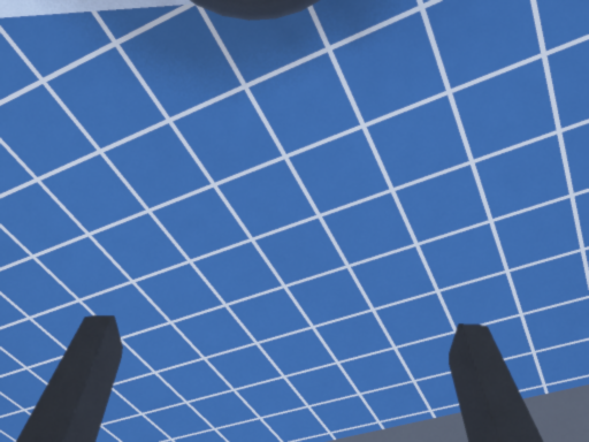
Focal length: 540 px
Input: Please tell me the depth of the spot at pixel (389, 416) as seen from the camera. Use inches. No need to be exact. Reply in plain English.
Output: The range from the camera to the spot at pixel (389, 416) is 14 inches.
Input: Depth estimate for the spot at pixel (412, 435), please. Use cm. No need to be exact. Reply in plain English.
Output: The camera sees the spot at pixel (412, 435) at a depth of 152 centimetres.
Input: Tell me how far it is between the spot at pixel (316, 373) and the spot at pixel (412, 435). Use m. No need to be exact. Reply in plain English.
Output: Between the spot at pixel (316, 373) and the spot at pixel (412, 435), the distance is 1.35 metres.
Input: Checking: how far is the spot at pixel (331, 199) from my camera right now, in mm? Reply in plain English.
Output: The spot at pixel (331, 199) appears at a camera distance of 239 millimetres.
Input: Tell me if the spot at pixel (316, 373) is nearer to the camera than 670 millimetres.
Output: Yes.
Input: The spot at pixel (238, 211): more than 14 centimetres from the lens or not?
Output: Yes.
